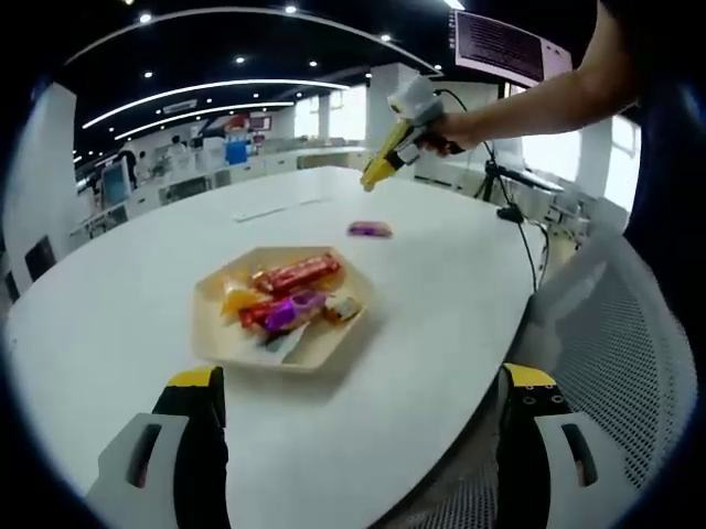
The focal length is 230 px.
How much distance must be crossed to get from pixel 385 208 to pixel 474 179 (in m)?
1.906

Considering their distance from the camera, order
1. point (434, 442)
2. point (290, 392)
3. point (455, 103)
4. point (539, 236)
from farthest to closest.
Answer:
point (455, 103), point (539, 236), point (290, 392), point (434, 442)

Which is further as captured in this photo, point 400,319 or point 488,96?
point 488,96

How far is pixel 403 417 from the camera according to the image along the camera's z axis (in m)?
0.158

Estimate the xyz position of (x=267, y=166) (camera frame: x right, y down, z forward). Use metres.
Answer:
(-1.005, -1.104, 2.211)

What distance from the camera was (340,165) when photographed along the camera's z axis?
2.939 meters

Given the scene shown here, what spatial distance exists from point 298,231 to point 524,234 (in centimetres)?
57.7

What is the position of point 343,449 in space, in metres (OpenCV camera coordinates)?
(-0.012, 0.132, 0.133)

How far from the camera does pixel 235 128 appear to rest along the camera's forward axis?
176.05 inches

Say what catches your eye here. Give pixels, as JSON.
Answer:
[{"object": "mesh chair", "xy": [618, 364]}]

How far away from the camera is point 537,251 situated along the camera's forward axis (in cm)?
43.2

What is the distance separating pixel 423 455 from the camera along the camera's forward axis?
0.127 m

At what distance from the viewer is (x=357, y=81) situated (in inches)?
159.46

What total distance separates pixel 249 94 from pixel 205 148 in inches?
170.45

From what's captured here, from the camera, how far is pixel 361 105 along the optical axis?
426.0cm

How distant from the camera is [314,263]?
0.283 meters

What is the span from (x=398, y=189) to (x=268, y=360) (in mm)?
781
